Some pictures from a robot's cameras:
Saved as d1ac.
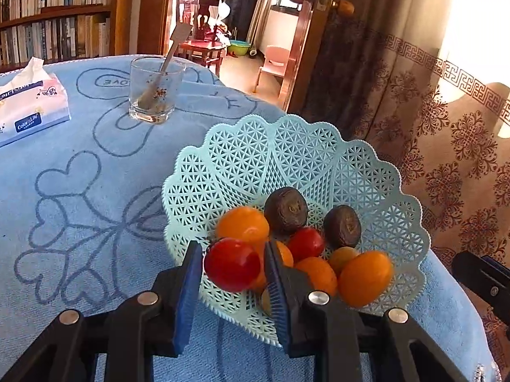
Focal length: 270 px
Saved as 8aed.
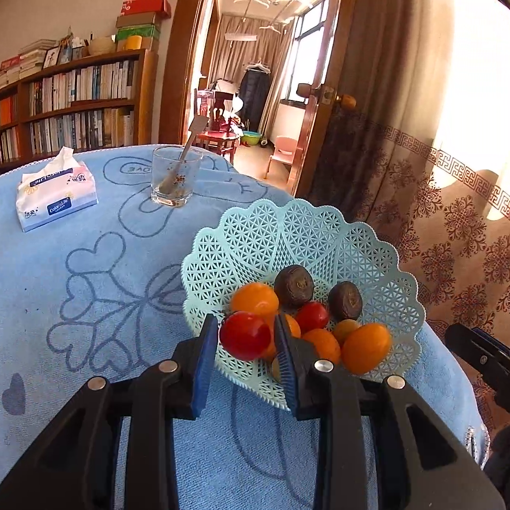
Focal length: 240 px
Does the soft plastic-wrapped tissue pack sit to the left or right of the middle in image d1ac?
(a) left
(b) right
(a) left
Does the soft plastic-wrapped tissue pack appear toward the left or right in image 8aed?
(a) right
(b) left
(b) left
